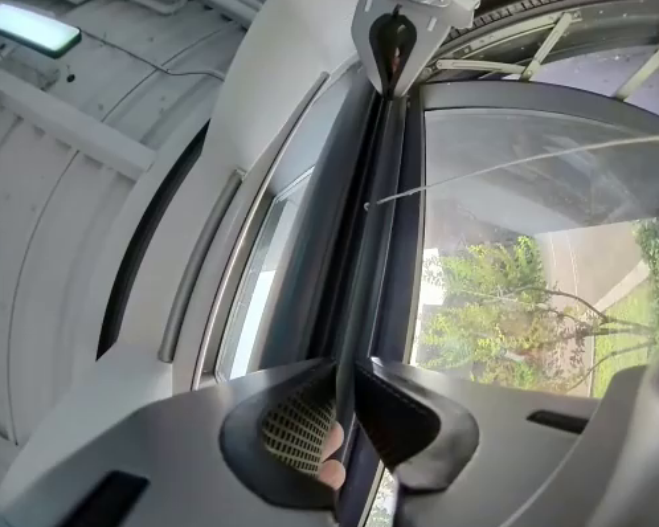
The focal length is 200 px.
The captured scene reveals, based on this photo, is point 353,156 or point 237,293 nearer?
point 353,156

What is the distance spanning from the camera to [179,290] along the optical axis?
563 millimetres

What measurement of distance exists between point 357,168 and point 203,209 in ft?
2.190

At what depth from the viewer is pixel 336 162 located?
175 millimetres

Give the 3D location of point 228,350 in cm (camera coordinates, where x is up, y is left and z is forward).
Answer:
(-29.7, 35.1, 62.7)

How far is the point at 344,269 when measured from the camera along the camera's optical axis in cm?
14.8

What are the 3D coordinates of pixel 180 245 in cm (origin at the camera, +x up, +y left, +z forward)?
(5.7, 49.4, 58.8)

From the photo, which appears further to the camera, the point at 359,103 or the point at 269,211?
the point at 269,211

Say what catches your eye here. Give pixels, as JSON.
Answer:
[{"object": "window screen bar", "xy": [360, 264]}]

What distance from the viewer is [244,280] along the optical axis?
0.690m

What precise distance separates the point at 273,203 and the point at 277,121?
1.212ft

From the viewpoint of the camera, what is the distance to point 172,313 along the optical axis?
0.541 meters

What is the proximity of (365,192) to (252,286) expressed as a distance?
625 mm

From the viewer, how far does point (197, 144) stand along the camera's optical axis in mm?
774

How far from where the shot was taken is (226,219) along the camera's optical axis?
0.641m

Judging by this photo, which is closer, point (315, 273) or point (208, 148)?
point (315, 273)

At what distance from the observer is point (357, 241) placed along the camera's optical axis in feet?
0.505

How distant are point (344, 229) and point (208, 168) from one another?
76.0 cm
